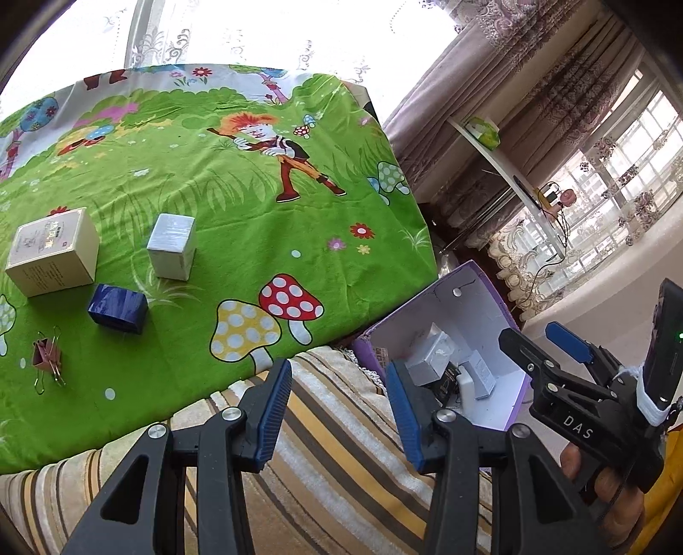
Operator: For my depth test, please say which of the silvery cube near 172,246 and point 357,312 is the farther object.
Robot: Point 357,312
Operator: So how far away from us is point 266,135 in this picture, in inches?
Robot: Roughly 14.6 in
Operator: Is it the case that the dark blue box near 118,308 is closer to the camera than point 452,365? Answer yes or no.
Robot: Yes
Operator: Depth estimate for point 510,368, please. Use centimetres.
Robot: Roughly 42.0 cm
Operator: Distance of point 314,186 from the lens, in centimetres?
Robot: Roughly 35.0 cm
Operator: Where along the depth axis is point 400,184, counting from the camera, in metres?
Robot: Roughly 0.388 m
